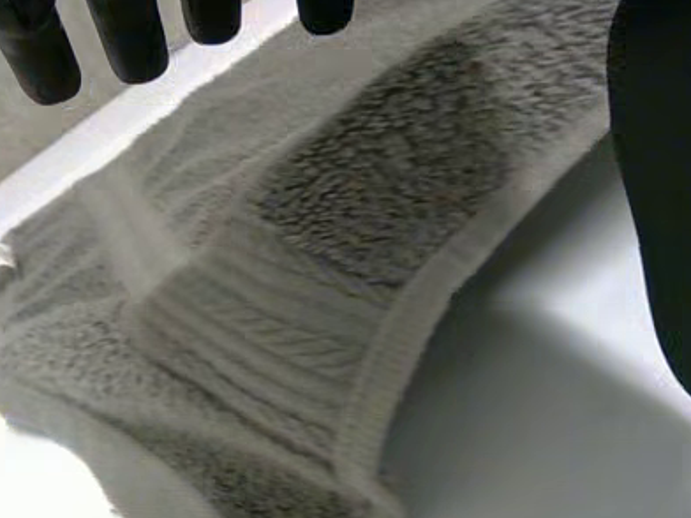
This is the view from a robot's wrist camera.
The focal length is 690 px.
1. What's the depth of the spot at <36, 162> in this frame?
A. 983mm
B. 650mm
B
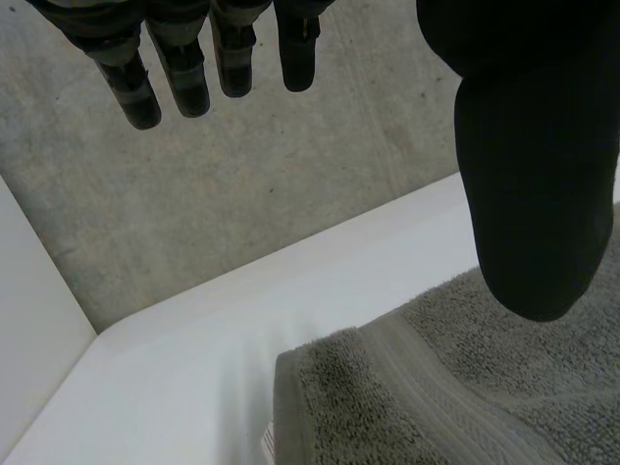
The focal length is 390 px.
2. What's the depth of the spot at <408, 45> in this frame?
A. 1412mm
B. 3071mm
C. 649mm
C
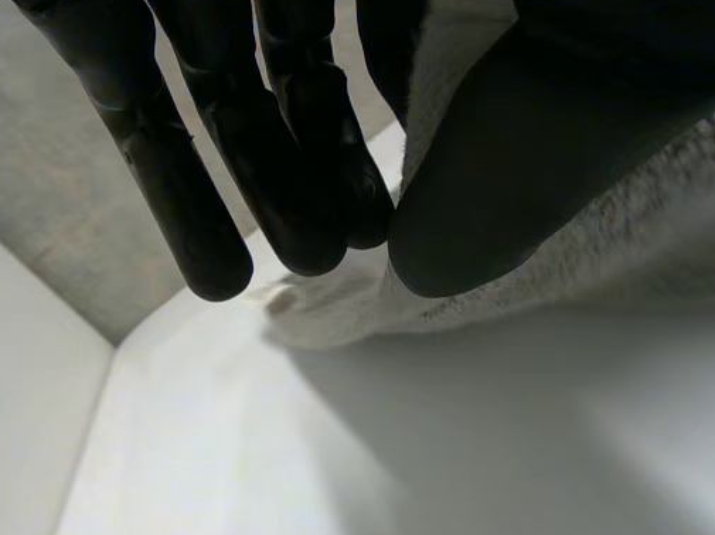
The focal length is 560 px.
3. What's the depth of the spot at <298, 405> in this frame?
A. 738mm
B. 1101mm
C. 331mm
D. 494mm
C
